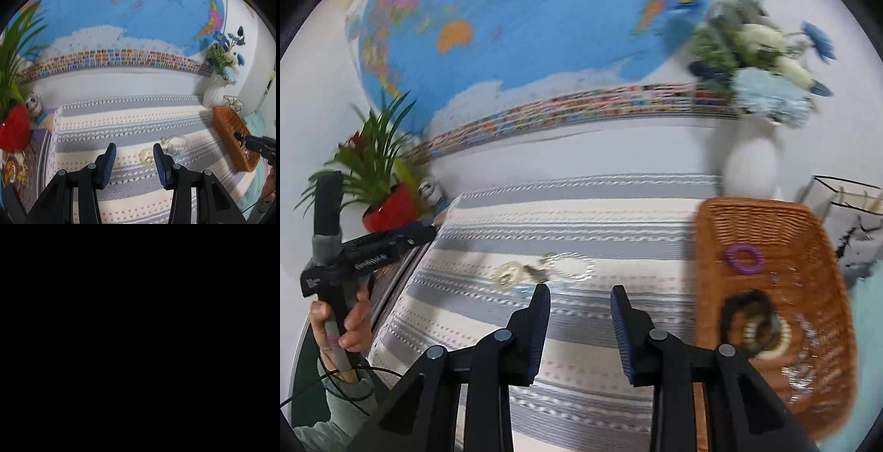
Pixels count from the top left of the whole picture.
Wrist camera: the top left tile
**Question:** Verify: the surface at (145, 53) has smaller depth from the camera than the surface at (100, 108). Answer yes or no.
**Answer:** yes

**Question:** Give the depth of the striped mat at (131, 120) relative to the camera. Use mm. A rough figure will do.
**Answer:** 317

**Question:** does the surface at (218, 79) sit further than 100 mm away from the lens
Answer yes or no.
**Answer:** yes

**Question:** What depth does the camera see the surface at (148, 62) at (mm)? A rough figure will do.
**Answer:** 307

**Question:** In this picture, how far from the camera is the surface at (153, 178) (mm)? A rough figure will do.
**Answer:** 208

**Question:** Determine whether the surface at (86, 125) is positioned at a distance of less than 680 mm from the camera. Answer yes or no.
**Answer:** yes

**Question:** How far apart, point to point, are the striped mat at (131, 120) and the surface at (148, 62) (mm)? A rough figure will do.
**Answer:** 193

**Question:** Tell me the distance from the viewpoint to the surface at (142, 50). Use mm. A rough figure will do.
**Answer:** 273

